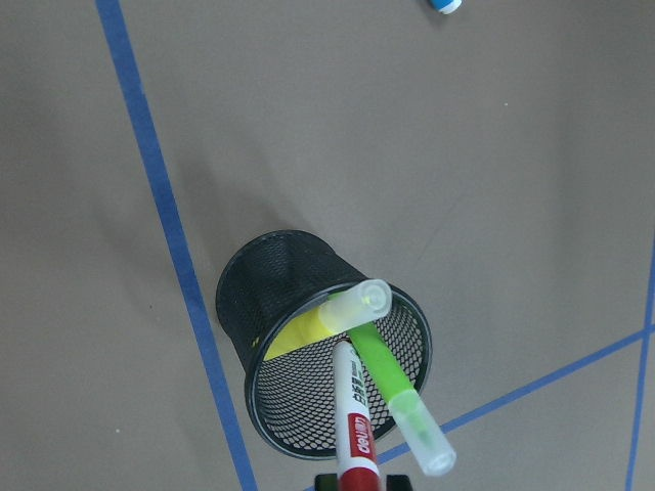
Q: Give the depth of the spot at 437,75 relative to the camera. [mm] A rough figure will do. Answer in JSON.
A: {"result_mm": 292}
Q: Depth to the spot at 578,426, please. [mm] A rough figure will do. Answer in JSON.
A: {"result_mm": 456}
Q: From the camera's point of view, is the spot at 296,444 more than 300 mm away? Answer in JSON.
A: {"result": false}
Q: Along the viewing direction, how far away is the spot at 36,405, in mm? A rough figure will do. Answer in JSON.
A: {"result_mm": 258}
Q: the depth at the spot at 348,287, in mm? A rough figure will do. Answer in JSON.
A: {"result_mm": 208}
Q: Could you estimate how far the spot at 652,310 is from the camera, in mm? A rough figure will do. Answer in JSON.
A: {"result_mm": 448}
